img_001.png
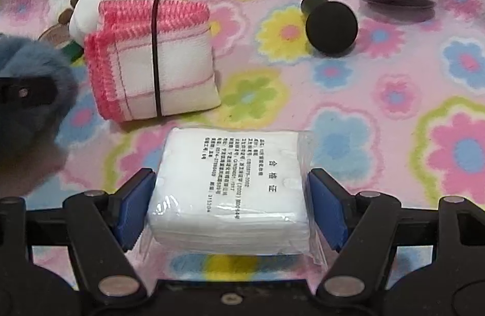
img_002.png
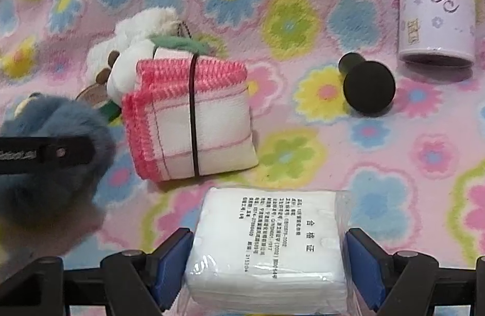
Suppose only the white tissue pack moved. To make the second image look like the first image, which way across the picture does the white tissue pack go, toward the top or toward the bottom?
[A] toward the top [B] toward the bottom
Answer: [A]
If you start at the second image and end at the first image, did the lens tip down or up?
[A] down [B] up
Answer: [A]
